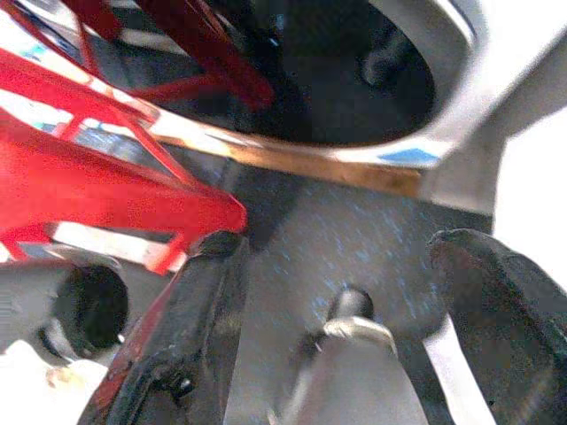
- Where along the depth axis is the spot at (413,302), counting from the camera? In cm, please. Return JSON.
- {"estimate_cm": 56.9}
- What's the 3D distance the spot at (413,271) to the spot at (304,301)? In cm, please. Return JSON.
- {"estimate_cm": 18.9}
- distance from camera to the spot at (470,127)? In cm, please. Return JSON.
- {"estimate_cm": 43.0}
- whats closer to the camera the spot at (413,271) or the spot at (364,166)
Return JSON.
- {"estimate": "spot at (413,271)"}
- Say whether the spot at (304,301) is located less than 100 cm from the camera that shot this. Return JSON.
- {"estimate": true}
